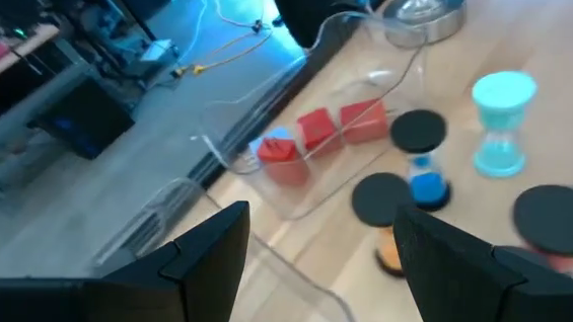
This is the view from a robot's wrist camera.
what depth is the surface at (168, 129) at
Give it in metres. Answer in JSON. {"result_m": 2.40}
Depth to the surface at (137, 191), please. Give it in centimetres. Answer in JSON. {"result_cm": 203}
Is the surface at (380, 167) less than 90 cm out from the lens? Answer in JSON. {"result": true}
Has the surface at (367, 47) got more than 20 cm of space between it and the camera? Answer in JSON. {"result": true}
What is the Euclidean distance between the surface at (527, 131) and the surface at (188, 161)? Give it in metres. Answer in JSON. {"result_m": 1.90}
